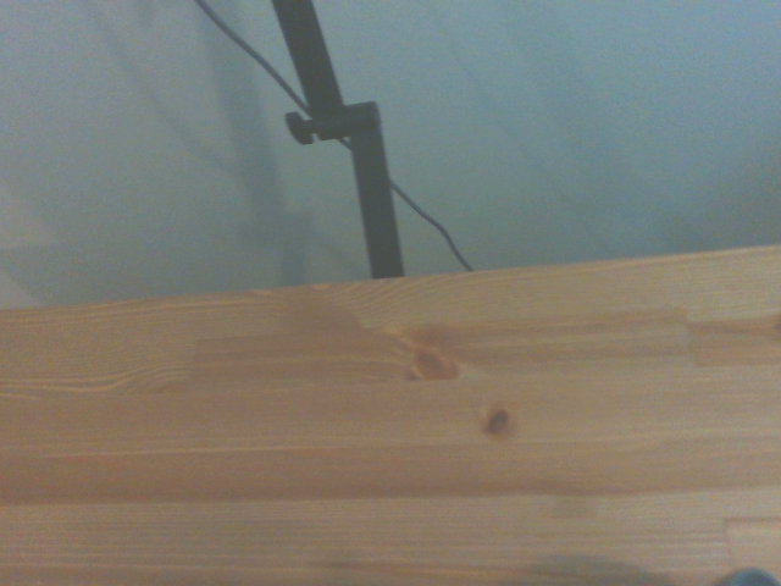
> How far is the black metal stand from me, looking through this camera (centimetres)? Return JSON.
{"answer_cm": 60}
